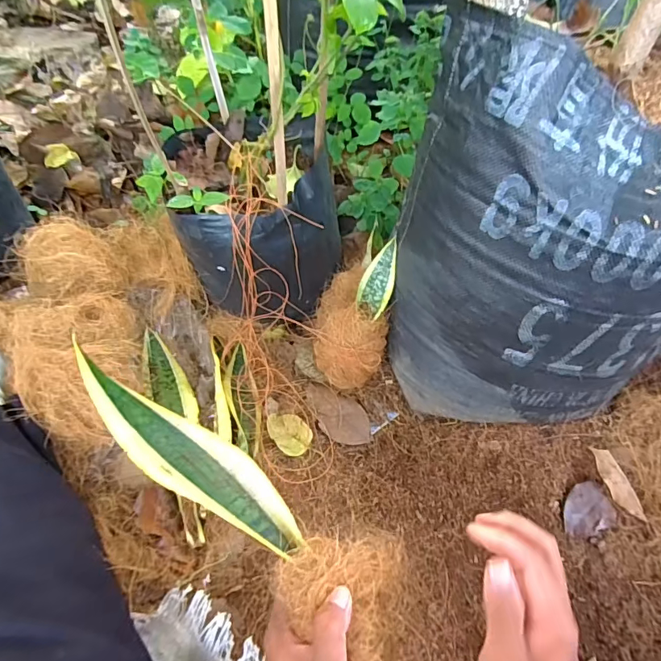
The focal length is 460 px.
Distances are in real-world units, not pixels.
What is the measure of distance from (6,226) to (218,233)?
337 mm

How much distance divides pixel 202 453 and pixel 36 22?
1.332m

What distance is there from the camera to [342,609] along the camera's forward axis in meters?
0.322

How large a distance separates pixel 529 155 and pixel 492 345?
0.204 m

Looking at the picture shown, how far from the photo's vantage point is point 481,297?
47.8 centimetres

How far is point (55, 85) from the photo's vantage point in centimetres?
92.8

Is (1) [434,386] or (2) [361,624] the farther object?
(1) [434,386]

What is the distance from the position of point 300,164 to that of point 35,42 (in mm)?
822

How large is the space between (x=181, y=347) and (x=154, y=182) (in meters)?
0.234

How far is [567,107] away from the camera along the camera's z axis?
372 millimetres

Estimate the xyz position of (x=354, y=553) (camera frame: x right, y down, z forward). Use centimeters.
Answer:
(1.8, 17.1, 34.5)

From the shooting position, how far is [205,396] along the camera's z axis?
61.4 cm

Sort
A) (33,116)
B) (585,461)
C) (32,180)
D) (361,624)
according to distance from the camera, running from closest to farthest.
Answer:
(361,624) → (585,461) → (32,180) → (33,116)

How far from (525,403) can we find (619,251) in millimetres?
225

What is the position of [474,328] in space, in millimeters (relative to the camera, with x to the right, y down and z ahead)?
(160, -2, 508)

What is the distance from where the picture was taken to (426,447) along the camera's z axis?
584mm

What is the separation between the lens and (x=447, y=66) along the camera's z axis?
434 mm

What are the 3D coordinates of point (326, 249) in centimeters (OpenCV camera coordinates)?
(-0.6, -11.0, 62.7)

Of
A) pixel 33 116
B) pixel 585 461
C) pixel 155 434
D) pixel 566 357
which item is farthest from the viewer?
pixel 33 116

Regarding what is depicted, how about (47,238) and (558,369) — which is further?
(47,238)

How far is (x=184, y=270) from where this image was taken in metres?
0.627

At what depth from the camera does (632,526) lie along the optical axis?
535 millimetres

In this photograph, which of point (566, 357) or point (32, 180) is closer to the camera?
point (566, 357)
